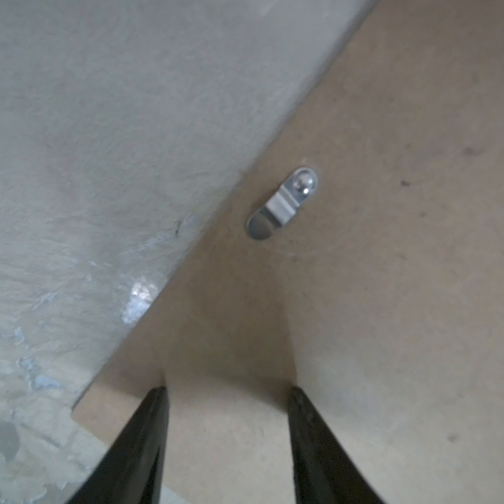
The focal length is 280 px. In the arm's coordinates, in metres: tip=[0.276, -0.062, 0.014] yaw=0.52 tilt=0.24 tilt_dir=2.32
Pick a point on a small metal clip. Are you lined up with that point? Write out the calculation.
Small metal clip: at (297, 187)
Where the gripper would land: (223, 397)
Offset right in the picture ~ 0.021 m
Offset up in the picture ~ 0.067 m
Picture right, in the arm's axes = (cos(yaw), sin(yaw)) = (cos(0.52), sin(0.52)) = (0.868, 0.497)
Picture up, in the arm's axes = (-sin(yaw), cos(yaw)) = (-0.497, 0.868)
Move = offset right * picture right + offset up * picture up = 0.021 * (0.868, 0.497) + 0.067 * (-0.497, 0.868) = (-0.015, 0.069) m
New position = tip + move = (0.276, -0.062) + (-0.015, 0.069) = (0.261, 0.007) m
Length of the move = sqrt((-0.015)**2 + 0.069**2) = 0.071 m
Lined up (within 0.02 m)? 0.071 >= 0.02, so no
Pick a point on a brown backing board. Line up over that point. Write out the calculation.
Brown backing board: at (443, 295)
Where the gripper would land: (223, 397)
Offset right in the picture ~ 0.067 m
Offset up in the picture ~ 0.038 m
Picture right, in the arm's axes = (cos(yaw), sin(yaw)) = (cos(0.52), sin(0.52)) = (0.868, 0.497)
Picture up, in the arm's axes = (-sin(yaw), cos(yaw)) = (-0.497, 0.868)
Move = offset right * picture right + offset up * picture up = 0.067 * (0.868, 0.497) + 0.038 * (-0.497, 0.868) = (0.039, 0.066) m
New position = tip + move = (0.276, -0.062) + (0.039, 0.066) = (0.315, 0.004) m
Length of the move = sqrt(0.039**2 + 0.066**2) = 0.077 m
Lined up before moving (within 0.02 m)? 0.077 >= 0.02, so no
